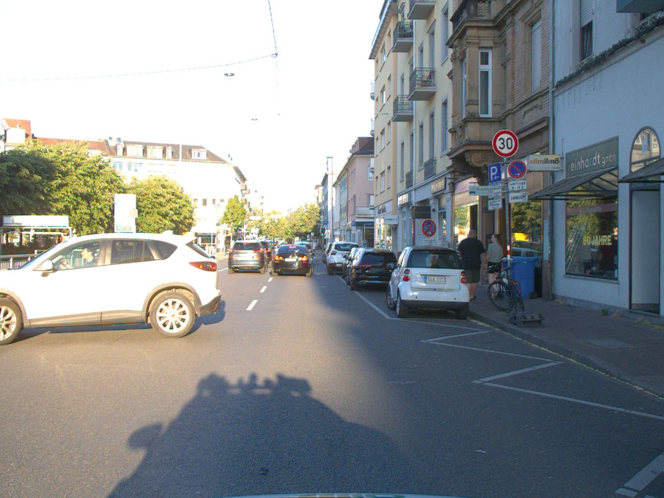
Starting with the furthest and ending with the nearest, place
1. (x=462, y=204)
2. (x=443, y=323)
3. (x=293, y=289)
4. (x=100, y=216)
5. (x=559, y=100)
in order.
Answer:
(x=100, y=216), (x=462, y=204), (x=293, y=289), (x=559, y=100), (x=443, y=323)

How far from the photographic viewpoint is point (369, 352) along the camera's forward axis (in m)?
9.95

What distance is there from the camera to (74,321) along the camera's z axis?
1048 centimetres

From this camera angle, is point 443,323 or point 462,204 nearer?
point 443,323

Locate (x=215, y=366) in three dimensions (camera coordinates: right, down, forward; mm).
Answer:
(-1529, 1465, 8759)

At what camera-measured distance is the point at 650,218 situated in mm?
13483

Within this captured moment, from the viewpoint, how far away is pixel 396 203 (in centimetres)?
4713

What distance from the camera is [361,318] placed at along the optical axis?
14947mm

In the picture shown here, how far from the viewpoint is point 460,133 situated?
22.9 m

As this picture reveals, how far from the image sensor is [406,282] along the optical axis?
48.8 ft

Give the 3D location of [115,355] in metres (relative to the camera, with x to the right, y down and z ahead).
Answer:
(-3.06, 1.44, 9.43)

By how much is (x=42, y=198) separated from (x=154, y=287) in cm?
3350

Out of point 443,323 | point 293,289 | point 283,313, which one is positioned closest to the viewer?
point 443,323

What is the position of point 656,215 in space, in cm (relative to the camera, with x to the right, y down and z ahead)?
(646, -63, 1347)

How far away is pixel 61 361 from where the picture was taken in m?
8.90

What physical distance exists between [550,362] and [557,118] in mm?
9023

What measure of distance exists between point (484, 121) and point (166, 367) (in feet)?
52.3

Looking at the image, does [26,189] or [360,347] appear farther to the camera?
[26,189]

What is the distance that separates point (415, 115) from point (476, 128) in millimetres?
16422

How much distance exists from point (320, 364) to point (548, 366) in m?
3.09

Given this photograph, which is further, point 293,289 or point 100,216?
point 100,216

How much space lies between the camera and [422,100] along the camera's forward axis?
34.0 meters

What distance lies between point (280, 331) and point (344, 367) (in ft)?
12.1
